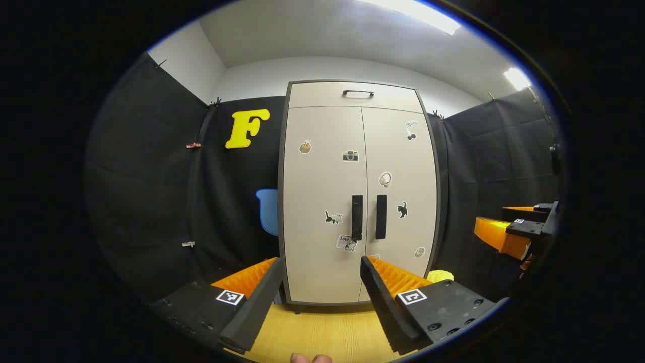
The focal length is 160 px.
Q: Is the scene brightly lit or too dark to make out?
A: Brightly lit from overhead.
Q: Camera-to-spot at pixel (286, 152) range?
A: 0.49m
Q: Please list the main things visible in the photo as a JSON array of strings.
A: ["pale cabinet", "dark handles", "stickers", "yellow letter F", "blue shape", "black fabric", "ceiling lights", "gripper jaws with orange tips", "black-and-white square markers", "fingertips"]
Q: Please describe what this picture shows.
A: A wide-angle view shows a pale two-door cabinet decorated with stickers, standing before black fabric hangings, with the orange-tipped jaws of a gripper in the foreground.
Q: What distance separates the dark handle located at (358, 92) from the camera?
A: 0.51m
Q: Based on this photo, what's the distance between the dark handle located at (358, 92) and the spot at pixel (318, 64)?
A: 1.01m
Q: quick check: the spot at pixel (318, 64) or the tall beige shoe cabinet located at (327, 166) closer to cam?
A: the tall beige shoe cabinet located at (327, 166)
